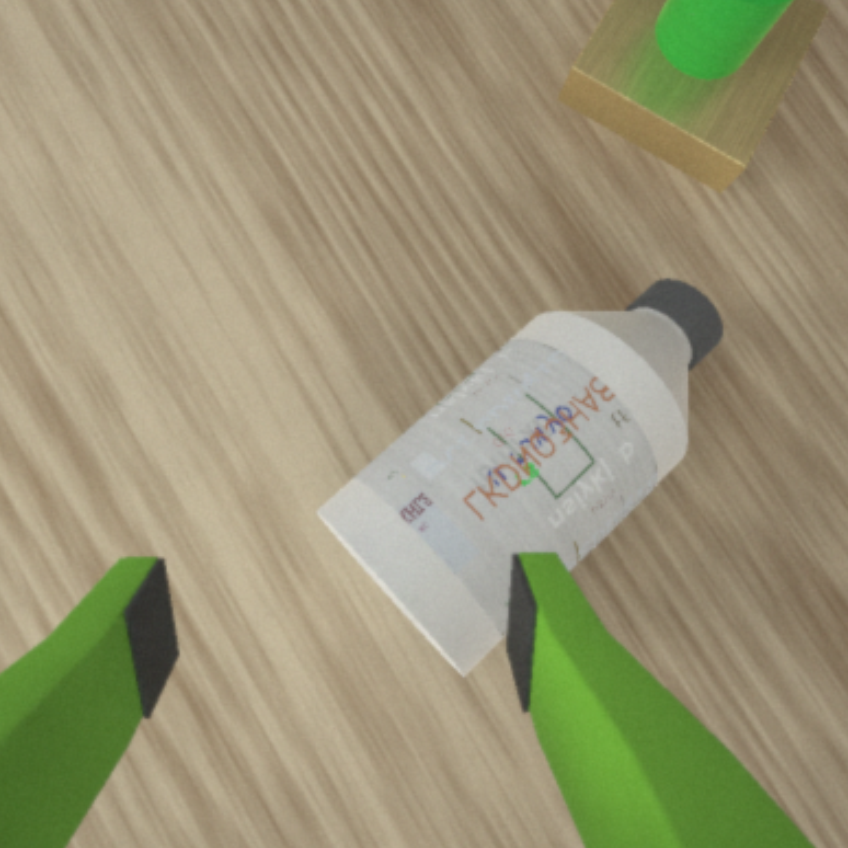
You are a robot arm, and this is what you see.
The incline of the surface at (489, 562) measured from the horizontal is 18°.
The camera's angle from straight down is 14°.
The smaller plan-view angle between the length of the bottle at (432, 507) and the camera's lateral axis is 43°.
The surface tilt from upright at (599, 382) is 82°.
